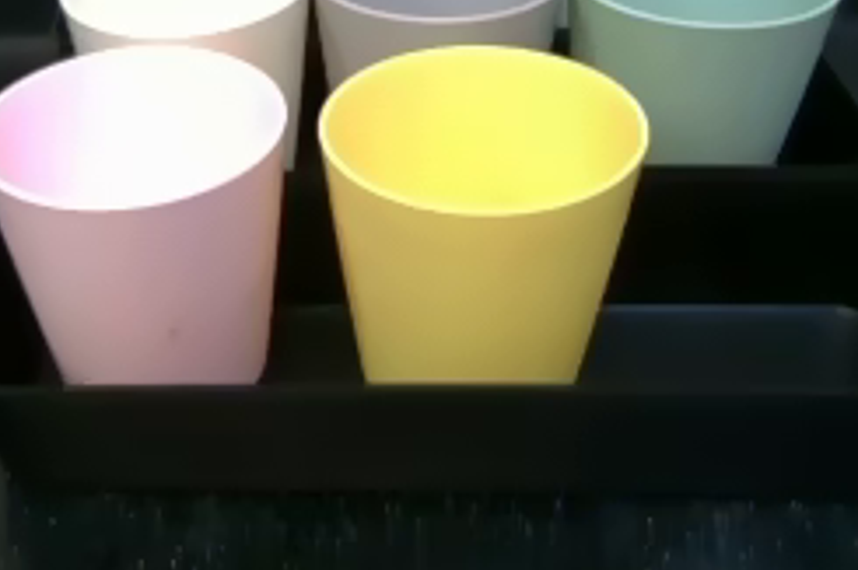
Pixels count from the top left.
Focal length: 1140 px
(1) What is the depth value of the pink cup at (x=127, y=148)?
Solution: Approx. 28.7 cm
(2) Determine whether the yellow cup at (x=485, y=138) is wider than 3 cm. (yes/no)
Solution: Yes
(3) Camera distance of the faintly glossy black plastic tray at (x=817, y=351)?
Solution: Approx. 31.5 cm
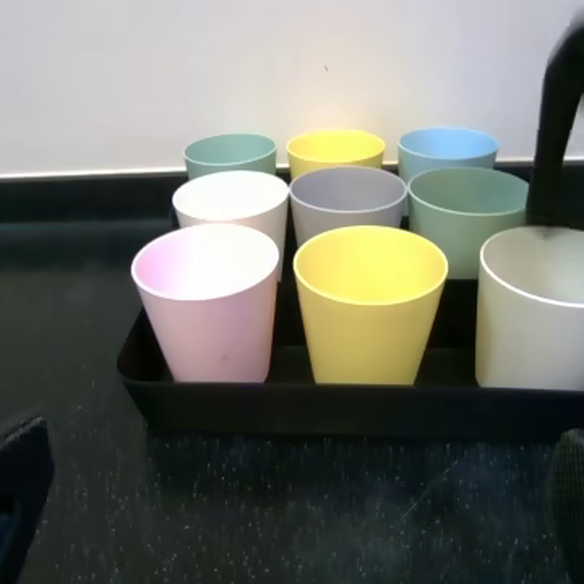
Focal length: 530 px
(4) What is the depth value of the black tray at (x=443, y=407)?
Solution: Approx. 25.5 cm
(5) Determine whether the pink cup at (x=206, y=266) is wider than 3 cm. (yes/no)
Solution: Yes
(6) Camera distance of the pink cup at (x=206, y=266)?
Solution: Approx. 28.5 cm
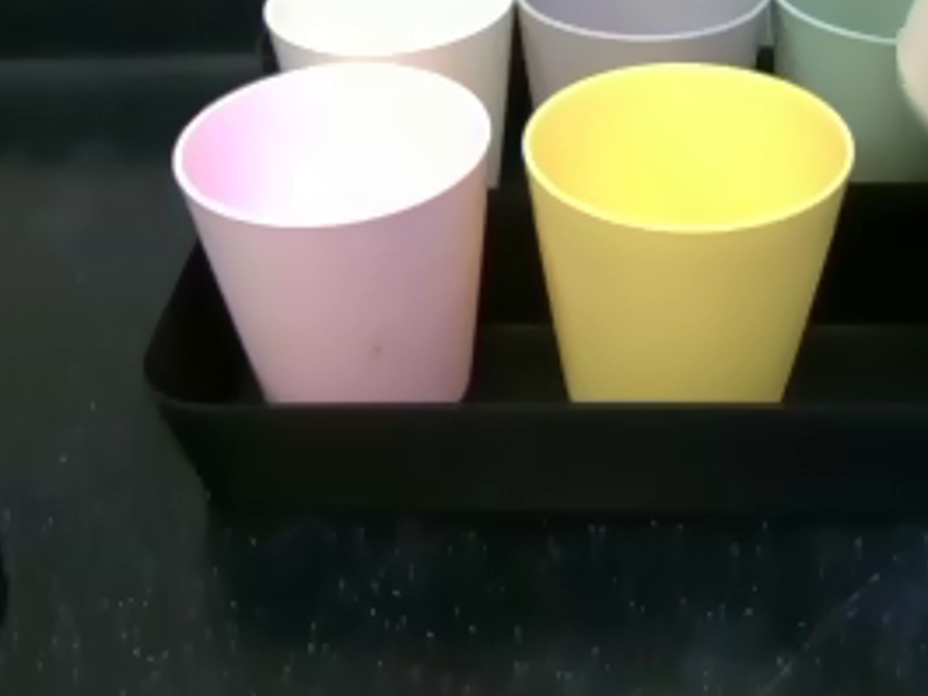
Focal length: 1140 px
(7) What is the depth value of the yellow cup at (x=688, y=155)?
Solution: Approx. 28.6 cm
(8) Camera distance of the grey cup at (x=632, y=1)?
Solution: Approx. 35.8 cm
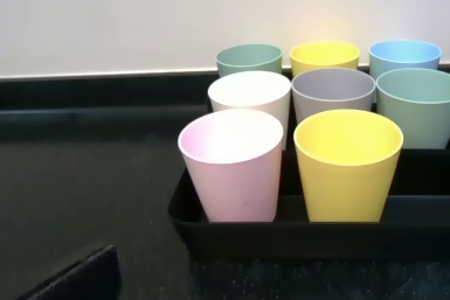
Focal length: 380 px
(9) What is the depth value of the grey cup at (x=330, y=89)?
Solution: Approx. 36.1 cm
(10) Camera distance of the mint cup at (x=426, y=88)?
Solution: Approx. 34.7 cm
